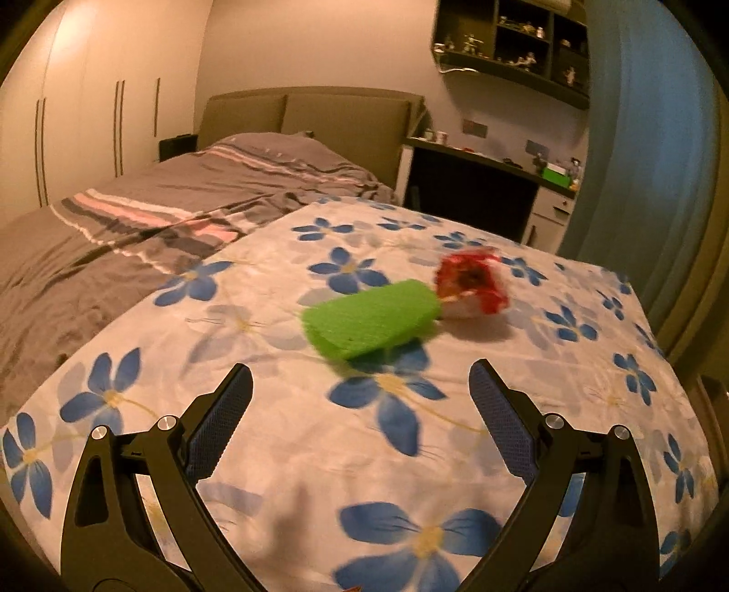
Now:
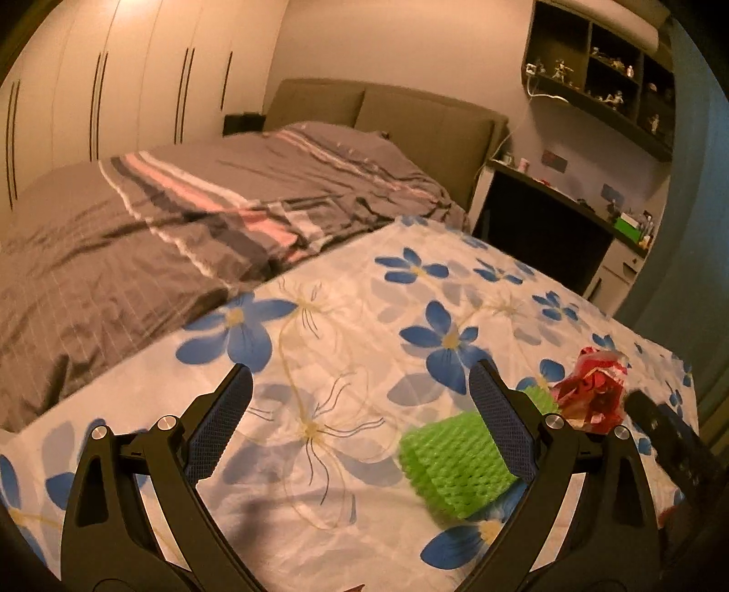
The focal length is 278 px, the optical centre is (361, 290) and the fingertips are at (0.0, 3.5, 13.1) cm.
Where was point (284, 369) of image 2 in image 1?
[226, 296]
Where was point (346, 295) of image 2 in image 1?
[267, 252]
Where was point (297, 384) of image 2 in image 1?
[235, 302]
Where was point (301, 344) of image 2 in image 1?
[237, 282]
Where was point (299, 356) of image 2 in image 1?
[235, 288]
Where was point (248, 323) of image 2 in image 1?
[201, 277]
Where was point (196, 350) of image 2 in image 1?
[167, 298]
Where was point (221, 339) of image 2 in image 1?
[183, 289]
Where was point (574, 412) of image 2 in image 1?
[446, 291]
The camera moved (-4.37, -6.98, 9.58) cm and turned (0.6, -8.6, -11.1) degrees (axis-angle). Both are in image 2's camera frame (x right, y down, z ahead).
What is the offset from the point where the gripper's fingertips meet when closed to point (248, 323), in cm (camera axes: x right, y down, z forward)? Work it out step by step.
Match in image 1: (201, 277)
Lens distortion: too large to triangulate
Estimated depth: about 21.1 cm
Right of the camera: about -9.1 cm
Down from the camera: about 2.7 cm
From the fingertips = (right, down, depth) - fingertips = (-9.1, 2.7, 21.1) - (0.0, 3.5, 13.1) = (-9.1, -0.8, 8.0) cm
Would the fingertips close on that exact spot? no
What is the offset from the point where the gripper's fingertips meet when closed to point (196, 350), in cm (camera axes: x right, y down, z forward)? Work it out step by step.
Match in image 1: (167, 298)
Lens distortion: too large to triangulate
Estimated depth: about 17.5 cm
Right of the camera: about -12.2 cm
Down from the camera: about 4.5 cm
From the fingertips = (right, down, depth) - fingertips = (-12.2, 4.5, 17.5) - (0.0, 3.5, 13.1) = (-12.2, 1.0, 4.4) cm
Would the fingertips close on that exact spot? no
